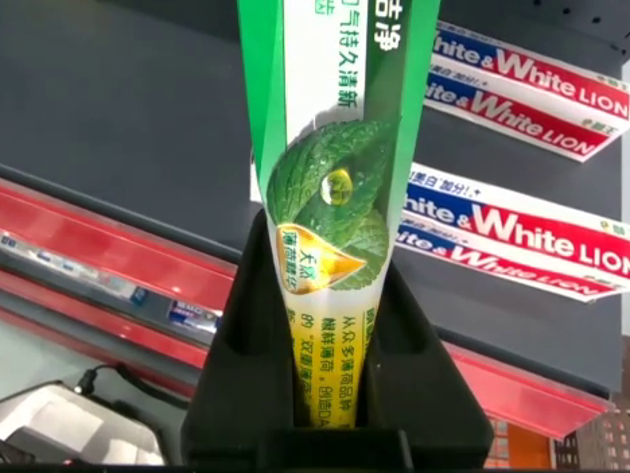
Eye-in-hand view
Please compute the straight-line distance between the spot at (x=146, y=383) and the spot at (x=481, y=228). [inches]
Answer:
~38.5 in.
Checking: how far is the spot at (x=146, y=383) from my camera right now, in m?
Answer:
~1.006 m.
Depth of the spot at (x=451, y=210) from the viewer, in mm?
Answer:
~231 mm.
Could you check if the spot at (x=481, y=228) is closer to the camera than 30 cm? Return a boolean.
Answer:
True
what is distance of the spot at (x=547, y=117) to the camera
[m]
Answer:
~0.291 m.
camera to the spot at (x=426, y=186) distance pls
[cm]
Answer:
~23.5 cm.
